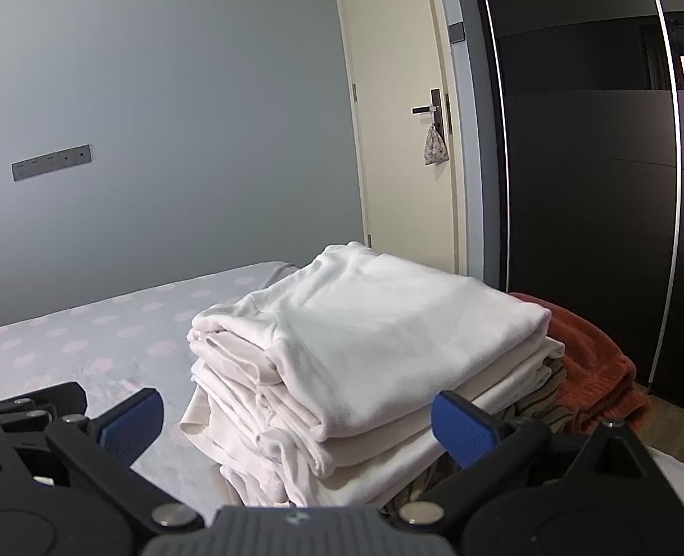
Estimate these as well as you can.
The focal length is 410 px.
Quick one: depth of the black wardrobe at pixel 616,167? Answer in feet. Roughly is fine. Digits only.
4

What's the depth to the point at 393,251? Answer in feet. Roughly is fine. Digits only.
8

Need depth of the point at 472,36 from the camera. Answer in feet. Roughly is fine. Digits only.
5

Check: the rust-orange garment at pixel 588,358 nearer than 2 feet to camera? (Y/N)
Y

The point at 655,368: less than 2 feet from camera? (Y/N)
N

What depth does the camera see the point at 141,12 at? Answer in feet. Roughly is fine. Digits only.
5

